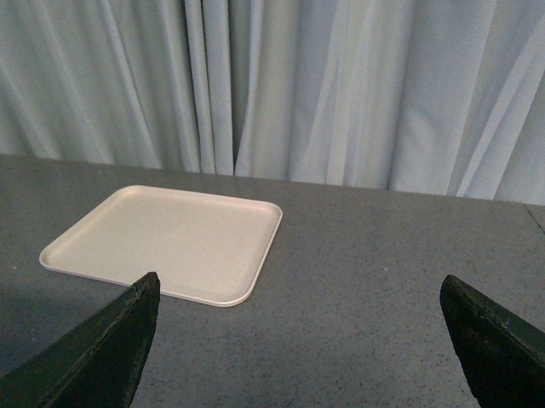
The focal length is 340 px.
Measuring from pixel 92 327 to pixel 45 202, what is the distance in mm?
652

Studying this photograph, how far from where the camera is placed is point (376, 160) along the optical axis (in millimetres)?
618

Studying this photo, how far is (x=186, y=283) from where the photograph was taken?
1.411 feet

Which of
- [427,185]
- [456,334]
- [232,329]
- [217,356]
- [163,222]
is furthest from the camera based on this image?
[427,185]

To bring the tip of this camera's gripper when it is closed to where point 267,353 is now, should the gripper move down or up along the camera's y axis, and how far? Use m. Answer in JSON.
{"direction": "down", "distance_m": 0.126}

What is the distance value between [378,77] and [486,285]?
0.338m

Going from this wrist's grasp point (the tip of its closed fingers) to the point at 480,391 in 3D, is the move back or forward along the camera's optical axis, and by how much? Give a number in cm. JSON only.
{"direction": "back", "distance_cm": 1.8}

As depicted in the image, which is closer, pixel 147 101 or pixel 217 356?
pixel 217 356

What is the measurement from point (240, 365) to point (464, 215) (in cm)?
43.6

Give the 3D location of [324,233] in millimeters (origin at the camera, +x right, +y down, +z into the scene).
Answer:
(79, 39, 519)

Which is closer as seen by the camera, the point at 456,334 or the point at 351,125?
the point at 456,334

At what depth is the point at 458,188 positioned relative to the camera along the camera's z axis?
583mm

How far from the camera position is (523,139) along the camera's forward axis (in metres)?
0.516

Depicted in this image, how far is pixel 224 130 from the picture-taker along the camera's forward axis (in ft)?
2.057

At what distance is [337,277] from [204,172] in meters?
0.385

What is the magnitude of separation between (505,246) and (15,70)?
0.924 m

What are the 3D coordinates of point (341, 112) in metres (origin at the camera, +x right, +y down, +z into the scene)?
(0.111, -0.154, 0.546)

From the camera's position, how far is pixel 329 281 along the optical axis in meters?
0.430

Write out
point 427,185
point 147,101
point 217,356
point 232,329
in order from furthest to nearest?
point 147,101, point 427,185, point 232,329, point 217,356

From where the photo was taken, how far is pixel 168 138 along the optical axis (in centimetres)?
69.3

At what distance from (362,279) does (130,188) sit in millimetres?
448

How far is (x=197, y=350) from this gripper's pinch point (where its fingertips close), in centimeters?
29.1

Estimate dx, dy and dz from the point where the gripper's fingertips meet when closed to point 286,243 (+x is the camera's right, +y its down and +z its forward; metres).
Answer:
(0.012, 0.029, 0.397)

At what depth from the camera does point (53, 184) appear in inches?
26.49

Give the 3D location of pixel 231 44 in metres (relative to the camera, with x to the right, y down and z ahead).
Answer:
(-0.067, -0.265, 0.545)

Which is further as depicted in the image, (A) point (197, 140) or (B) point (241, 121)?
(A) point (197, 140)

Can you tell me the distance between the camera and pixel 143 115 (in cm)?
65.3
